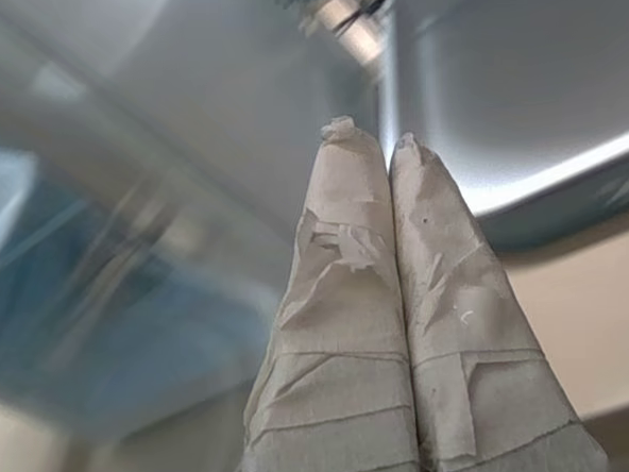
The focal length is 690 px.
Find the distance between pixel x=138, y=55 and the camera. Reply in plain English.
The depth is 18.9 in.
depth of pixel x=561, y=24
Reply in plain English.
23.5 in, roughly.
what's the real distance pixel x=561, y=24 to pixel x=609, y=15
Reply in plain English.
Approximately 1.7 in.
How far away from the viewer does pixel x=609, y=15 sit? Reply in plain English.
Maybe 22.2 in.
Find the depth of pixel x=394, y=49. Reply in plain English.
Pixel x=394, y=49 sits about 26.8 in away.
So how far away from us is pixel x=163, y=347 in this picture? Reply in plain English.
Pixel x=163, y=347 sits about 26.2 in away.
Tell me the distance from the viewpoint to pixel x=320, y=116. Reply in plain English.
Approximately 24.5 in.
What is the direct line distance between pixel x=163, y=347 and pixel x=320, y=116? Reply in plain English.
Close to 10.4 in.
